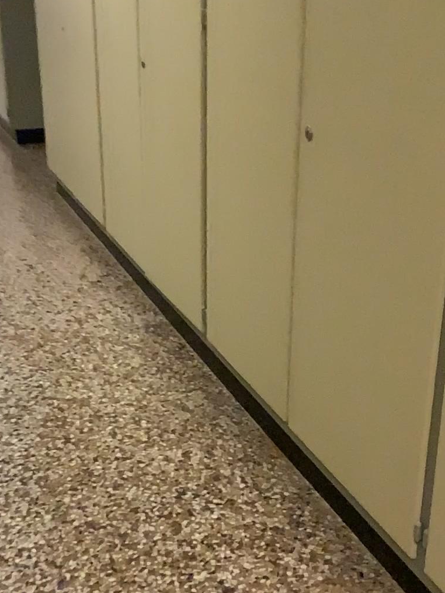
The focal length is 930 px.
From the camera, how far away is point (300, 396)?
8.05ft

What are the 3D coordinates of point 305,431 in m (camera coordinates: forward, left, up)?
(2.46, -0.22, -0.36)

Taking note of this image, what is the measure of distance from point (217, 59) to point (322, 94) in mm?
639

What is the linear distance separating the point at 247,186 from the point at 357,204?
2.03 ft

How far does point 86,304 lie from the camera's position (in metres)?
3.76

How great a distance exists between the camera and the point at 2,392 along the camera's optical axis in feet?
10.0

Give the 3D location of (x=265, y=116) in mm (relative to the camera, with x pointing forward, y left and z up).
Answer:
(2436, -110, 463)

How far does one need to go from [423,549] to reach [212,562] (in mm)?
526

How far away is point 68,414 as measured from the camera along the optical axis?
2.92 m

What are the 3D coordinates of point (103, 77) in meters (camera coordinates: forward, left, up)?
(3.85, 0.49, 0.90)

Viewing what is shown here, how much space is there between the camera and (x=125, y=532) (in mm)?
2334

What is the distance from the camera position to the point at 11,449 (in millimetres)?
2718

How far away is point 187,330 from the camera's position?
134 inches

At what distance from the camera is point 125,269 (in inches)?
161

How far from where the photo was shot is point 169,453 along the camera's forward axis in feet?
8.85
